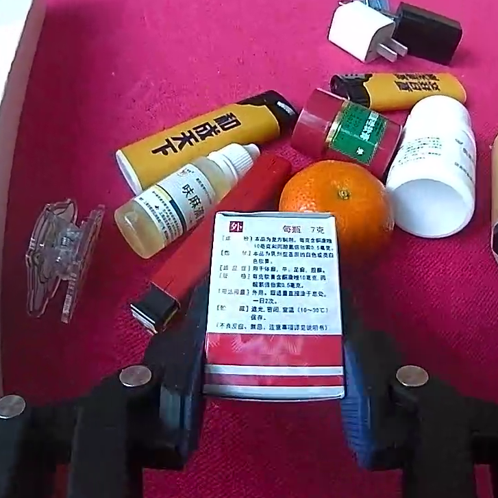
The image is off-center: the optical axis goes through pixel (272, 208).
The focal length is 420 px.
**x, y, z in mm of the red-and-green jar relative to the camera (x right, y down, z forward)?**
29, -27, 163

